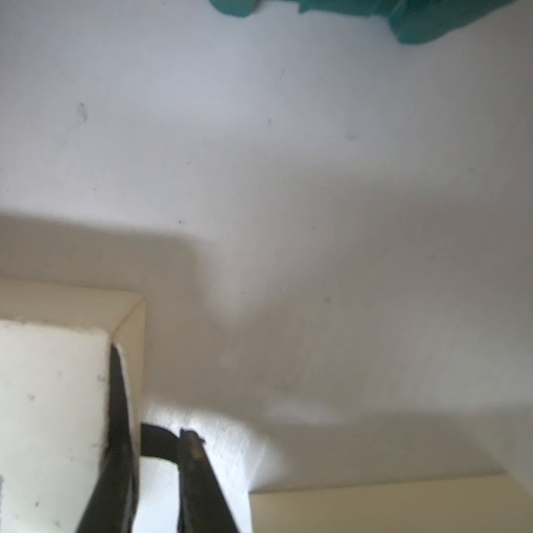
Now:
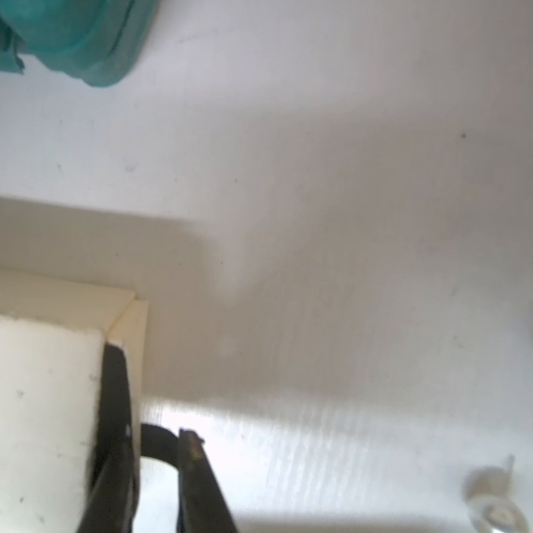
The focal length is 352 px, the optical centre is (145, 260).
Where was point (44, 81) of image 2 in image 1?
[281, 22]
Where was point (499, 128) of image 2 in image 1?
out of view
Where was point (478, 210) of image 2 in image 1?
out of view
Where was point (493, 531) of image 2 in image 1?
out of view
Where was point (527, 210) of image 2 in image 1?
out of view
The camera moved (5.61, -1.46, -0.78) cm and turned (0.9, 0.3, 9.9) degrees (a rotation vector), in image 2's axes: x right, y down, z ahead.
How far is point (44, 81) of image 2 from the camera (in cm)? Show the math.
Match in image 1: (281, 22)
Lens distortion: small, but non-square pixels can throw off triangulation
Depth ≈ 10.5 cm
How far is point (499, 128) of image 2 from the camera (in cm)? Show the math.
Match in image 1: out of view, so can't triangulate
Depth ≈ 9.5 cm
